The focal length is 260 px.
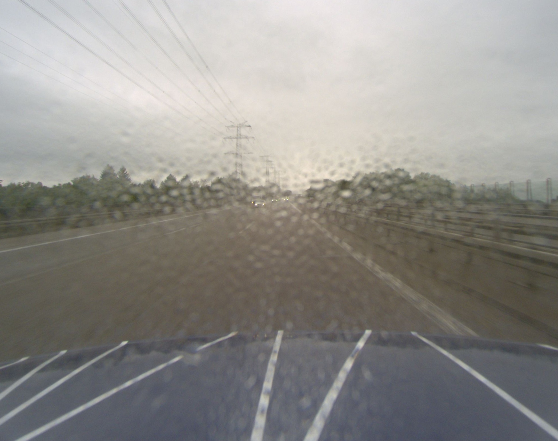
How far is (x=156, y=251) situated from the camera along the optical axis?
9.05 meters

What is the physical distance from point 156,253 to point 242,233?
4.98m

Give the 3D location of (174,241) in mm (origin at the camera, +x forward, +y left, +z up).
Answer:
(11198, 4440, -846)

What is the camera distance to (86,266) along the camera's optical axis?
723cm

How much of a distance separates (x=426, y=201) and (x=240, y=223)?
39.9m

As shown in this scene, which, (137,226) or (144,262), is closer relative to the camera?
(144,262)

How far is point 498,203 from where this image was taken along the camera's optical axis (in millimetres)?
29962

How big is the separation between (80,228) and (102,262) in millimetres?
13088

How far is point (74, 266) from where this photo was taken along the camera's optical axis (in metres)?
7.19

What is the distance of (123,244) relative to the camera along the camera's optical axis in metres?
10.7

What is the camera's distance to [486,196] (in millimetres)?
32527

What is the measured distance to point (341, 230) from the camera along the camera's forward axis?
1278 cm

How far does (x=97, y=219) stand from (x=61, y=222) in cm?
496

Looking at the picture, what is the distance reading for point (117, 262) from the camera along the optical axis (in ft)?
25.0

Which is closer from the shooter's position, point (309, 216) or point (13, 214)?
point (13, 214)

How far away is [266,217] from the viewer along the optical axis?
22.6 meters

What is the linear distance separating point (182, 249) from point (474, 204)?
38.5 meters

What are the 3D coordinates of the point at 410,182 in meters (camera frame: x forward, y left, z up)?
(69.37, -35.50, 10.35)

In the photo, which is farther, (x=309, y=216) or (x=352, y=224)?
(x=309, y=216)

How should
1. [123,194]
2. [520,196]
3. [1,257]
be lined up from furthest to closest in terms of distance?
[123,194] > [520,196] > [1,257]

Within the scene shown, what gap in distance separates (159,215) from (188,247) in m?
21.5

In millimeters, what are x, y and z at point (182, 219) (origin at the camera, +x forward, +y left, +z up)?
(22954, 8481, 132)

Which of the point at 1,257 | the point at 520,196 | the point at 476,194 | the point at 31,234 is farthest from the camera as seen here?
the point at 476,194
